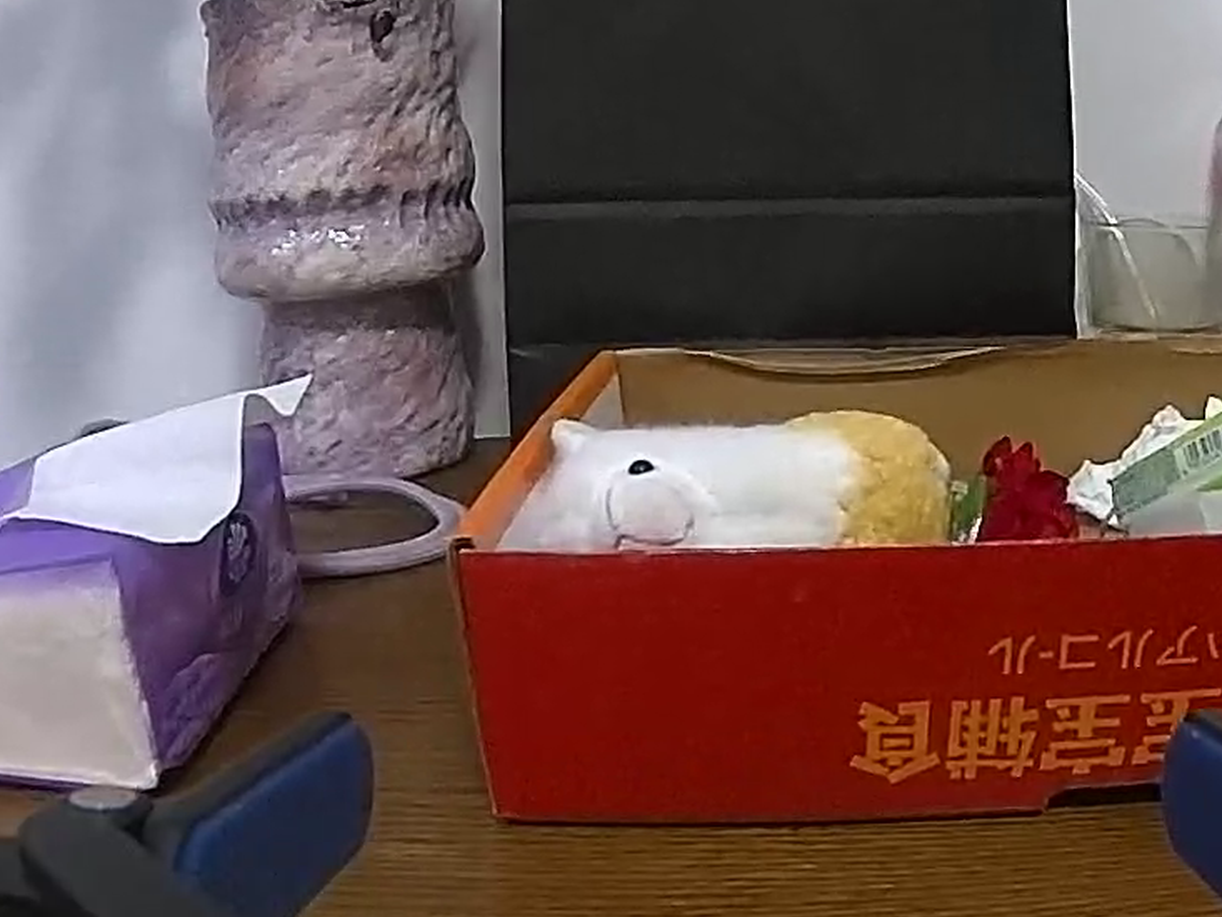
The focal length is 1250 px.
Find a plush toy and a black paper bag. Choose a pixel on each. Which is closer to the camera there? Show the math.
Plush toy: pixel (846, 472), depth ≈ 33.9 cm
Black paper bag: pixel (781, 35), depth ≈ 53.0 cm
Compare the depths: 33.9 < 53.0
Closer to the camera: plush toy
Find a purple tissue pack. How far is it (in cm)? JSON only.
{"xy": [40, 652], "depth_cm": 27.9}
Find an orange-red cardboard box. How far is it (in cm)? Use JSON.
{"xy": [939, 676], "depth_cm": 26.8}
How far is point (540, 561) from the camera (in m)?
0.263
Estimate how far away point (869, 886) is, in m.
0.257
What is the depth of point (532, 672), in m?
0.271
